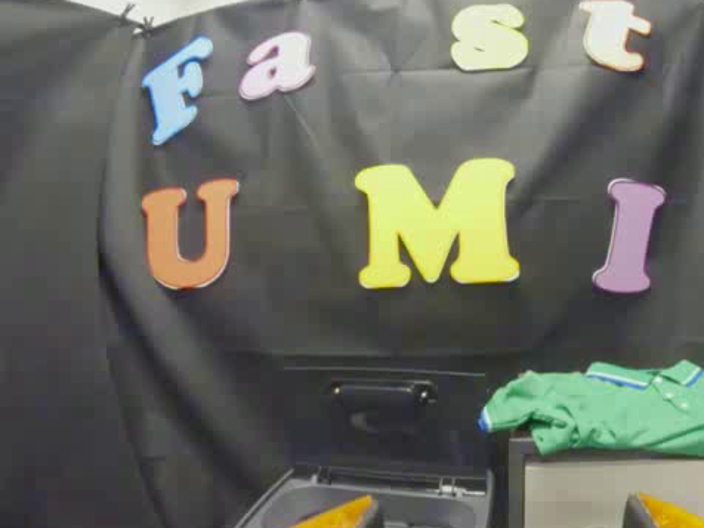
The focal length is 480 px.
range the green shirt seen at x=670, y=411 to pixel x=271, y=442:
1.053 meters
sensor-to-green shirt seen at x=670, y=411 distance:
0.400 meters
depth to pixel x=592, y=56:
0.978 meters
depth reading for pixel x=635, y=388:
0.488 meters
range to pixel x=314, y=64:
1.179 meters
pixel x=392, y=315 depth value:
1.087 meters
